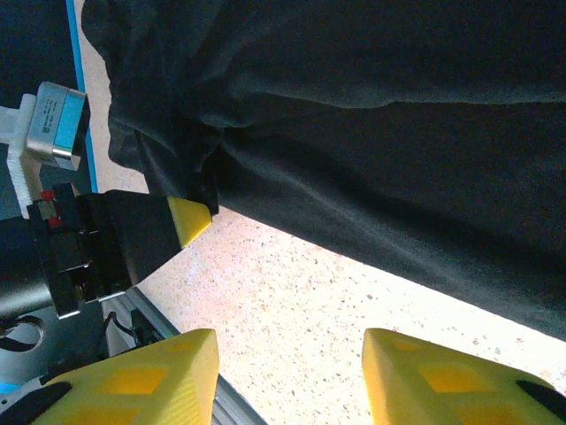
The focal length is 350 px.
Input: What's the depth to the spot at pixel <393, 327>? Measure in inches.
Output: 8.2
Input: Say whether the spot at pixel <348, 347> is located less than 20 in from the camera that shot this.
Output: yes
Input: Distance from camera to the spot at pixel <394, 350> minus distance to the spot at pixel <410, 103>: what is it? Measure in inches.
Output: -3.7
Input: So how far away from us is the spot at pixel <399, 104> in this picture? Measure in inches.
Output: 6.8
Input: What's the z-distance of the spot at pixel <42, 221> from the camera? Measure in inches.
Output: 6.8
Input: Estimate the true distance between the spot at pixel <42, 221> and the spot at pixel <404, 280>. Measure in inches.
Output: 7.7
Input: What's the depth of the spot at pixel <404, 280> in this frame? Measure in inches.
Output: 7.7
